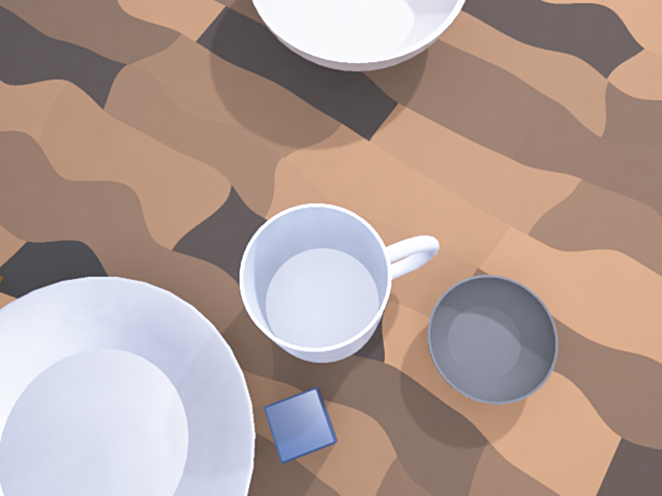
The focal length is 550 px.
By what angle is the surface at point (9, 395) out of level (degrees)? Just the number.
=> 19
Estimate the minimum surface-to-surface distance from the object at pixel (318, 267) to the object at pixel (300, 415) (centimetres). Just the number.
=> 1.7
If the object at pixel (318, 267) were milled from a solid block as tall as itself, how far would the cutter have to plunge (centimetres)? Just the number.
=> 8.6
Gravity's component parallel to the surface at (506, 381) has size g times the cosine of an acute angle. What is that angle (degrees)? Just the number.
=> 51
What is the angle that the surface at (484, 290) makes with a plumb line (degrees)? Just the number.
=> 42
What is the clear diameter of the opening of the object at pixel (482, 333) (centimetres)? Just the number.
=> 8.2
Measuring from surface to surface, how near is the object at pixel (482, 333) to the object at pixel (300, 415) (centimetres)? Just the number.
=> 7.7
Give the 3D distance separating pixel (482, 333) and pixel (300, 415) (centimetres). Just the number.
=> 14.0
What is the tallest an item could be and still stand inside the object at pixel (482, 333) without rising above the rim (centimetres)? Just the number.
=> 2.3
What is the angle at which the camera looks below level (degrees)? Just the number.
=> 73
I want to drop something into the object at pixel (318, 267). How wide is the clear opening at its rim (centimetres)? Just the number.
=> 8.4
